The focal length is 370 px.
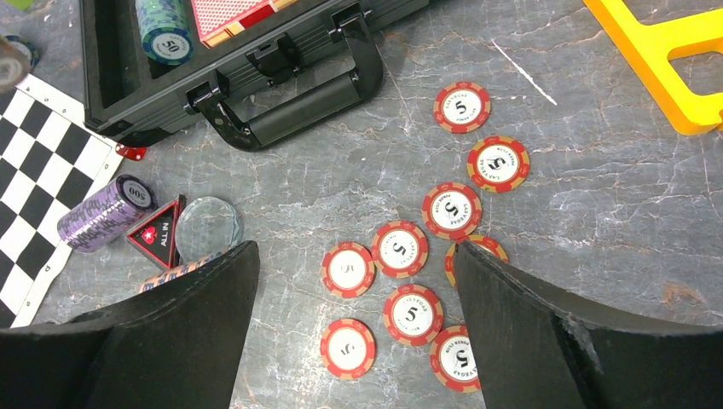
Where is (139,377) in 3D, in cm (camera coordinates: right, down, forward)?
(-4.1, 3.2, 6.8)

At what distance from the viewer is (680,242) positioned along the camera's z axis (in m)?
0.212

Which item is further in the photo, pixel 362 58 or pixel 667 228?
pixel 362 58

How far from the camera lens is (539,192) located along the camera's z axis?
0.788 feet

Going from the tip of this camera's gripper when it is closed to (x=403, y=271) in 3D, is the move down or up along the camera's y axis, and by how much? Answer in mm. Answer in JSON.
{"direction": "down", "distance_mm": 28}

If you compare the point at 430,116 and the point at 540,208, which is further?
the point at 430,116

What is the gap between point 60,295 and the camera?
34.3 cm

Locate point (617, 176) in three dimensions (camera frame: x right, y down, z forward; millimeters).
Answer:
(162, -18, 229)

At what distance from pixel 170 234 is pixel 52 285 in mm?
147

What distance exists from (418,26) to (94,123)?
0.269 meters

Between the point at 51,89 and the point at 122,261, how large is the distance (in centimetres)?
23.7

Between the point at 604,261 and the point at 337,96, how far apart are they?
208 mm

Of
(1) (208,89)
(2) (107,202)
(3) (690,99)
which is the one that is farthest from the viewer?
(2) (107,202)

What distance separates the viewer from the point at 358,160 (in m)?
0.282

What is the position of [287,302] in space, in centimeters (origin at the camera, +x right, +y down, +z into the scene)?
(-5.4, 7.3, 27.5)

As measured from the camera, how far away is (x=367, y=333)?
0.826 feet

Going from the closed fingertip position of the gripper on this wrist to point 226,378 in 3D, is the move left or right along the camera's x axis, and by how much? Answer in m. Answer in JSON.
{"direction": "left", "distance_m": 0.039}

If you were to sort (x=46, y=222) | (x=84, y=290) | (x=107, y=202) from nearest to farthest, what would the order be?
(x=107, y=202) < (x=84, y=290) < (x=46, y=222)

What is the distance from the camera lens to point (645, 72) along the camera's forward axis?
0.229m

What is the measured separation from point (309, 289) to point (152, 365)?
0.202 metres

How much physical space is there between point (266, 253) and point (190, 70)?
0.148 metres

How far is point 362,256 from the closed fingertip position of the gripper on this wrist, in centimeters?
11.6

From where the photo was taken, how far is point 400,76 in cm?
28.7

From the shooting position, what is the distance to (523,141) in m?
0.250

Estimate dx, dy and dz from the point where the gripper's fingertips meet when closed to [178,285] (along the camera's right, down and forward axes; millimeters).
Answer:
(-46, 4, -53)

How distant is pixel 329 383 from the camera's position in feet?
0.833
